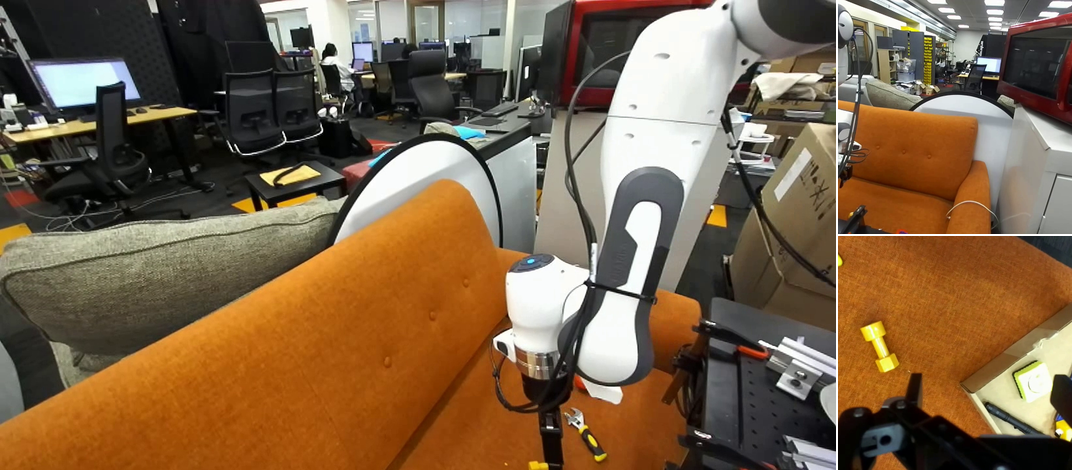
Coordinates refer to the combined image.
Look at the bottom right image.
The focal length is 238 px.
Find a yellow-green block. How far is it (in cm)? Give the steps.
Pixel: (1033, 381)
Endpoints: (1018, 389), (1049, 373)
Span in the image = √((1049 − 1018)² + (389 − 373)²) = 35 px
Actual span ≈ 5.5 cm
Depth = focal length × actual span ÷ span in the image = 238 × 5.5 ÷ 35 = 37.4 cm
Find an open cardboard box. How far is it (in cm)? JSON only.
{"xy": [1028, 347], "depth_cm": 34.7}
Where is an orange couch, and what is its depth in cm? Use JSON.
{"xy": [944, 310], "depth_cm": 35.7}
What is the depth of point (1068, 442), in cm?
9.5
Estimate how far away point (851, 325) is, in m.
0.334
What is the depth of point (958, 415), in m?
0.390
